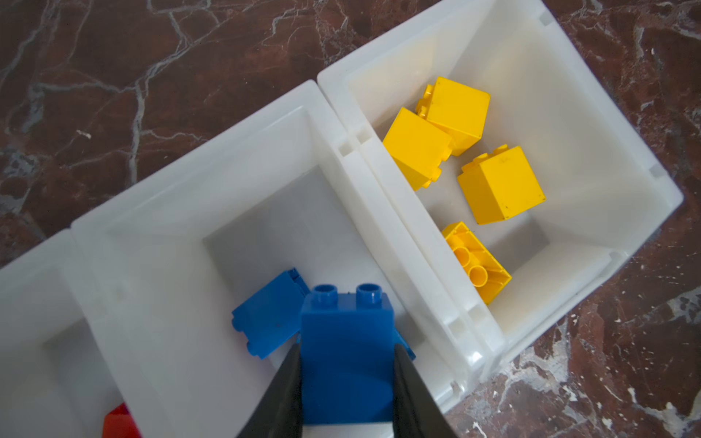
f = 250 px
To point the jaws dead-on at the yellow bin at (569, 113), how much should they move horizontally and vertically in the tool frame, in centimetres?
Right 12.0 centimetres, then up 7.5 centimetres

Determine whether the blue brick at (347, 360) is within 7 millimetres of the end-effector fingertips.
No

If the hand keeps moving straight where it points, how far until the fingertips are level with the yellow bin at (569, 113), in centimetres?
7.9 centimetres

